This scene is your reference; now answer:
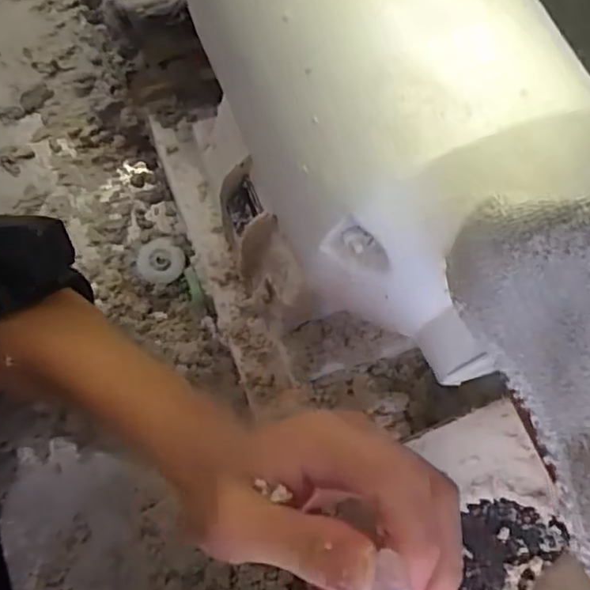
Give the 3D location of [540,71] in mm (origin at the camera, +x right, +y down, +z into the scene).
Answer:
(77, -70, 193)

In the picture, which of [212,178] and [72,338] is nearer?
[72,338]

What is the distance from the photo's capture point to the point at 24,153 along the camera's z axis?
0.47 m

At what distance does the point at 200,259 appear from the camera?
0.38 m

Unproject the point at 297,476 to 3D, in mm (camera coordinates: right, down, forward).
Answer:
(1, 62, 209)

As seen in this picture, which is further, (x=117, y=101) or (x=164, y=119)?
(x=117, y=101)

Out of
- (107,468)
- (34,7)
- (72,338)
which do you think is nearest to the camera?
(72,338)

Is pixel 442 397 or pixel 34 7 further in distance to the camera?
pixel 34 7

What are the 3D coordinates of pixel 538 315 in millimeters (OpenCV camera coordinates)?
(58, 5, 147)

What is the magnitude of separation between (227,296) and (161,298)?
0.235 feet

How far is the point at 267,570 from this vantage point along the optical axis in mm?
361

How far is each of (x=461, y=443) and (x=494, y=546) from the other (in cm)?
5.6

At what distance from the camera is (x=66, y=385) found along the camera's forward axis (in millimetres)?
295

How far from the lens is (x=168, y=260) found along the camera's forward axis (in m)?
0.42

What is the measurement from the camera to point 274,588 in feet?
1.17

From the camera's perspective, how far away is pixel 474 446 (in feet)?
1.06

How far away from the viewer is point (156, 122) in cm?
41.1

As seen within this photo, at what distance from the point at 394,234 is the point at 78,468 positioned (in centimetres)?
29.2

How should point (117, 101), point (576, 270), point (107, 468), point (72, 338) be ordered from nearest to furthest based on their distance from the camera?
point (576, 270)
point (72, 338)
point (107, 468)
point (117, 101)

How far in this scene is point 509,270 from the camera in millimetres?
144

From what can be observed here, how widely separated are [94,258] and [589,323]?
0.37 m

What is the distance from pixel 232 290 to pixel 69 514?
17.5 centimetres
